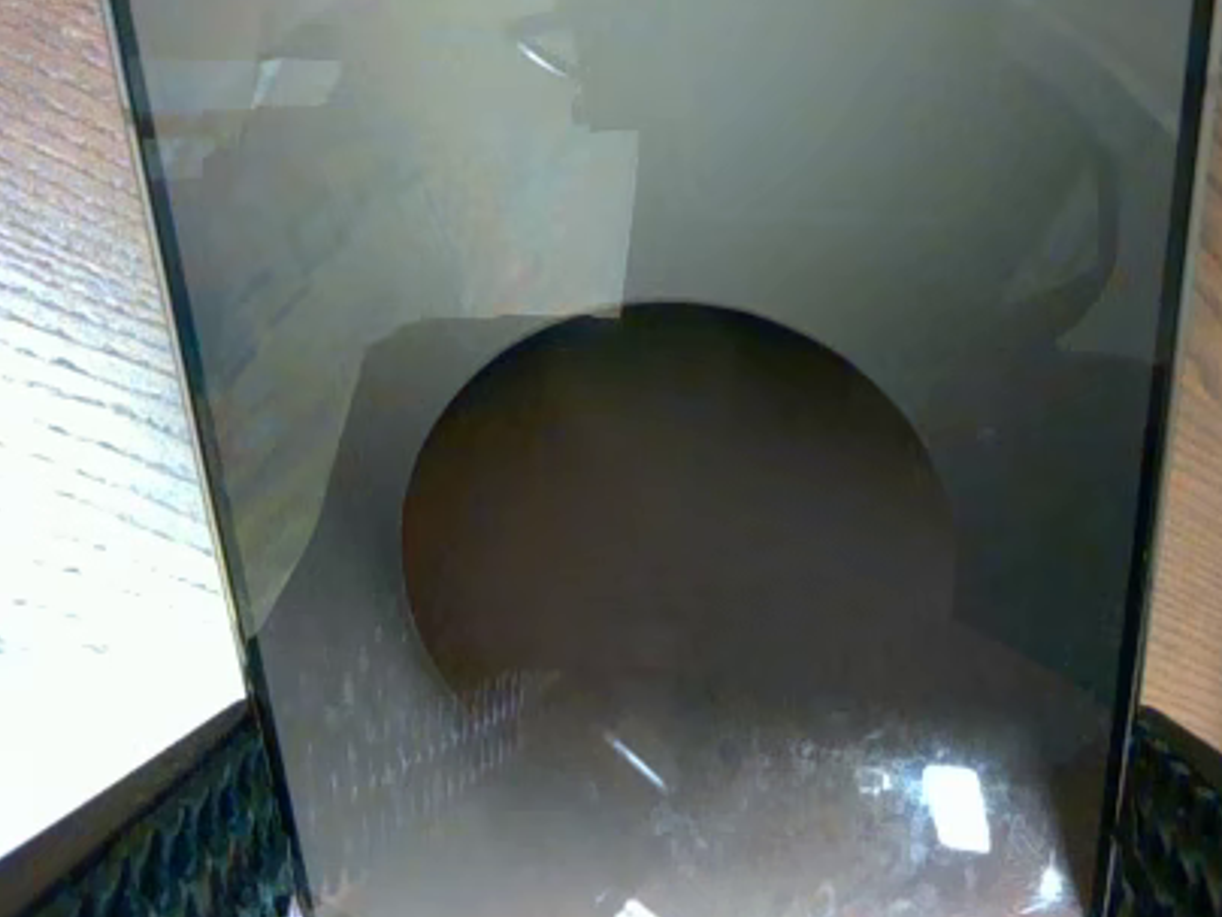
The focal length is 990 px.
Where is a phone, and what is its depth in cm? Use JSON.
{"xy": [666, 180], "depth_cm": 6.6}
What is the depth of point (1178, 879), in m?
0.079
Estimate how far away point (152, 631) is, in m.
0.225
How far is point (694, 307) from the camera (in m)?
0.069
